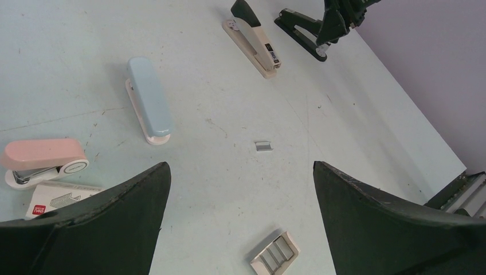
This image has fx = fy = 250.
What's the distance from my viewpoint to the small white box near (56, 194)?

about 22.9 cm

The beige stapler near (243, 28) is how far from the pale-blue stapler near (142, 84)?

about 25.2 cm

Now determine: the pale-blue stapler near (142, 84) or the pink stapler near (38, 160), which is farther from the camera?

the pale-blue stapler

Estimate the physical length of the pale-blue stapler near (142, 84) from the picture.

about 11.0 cm

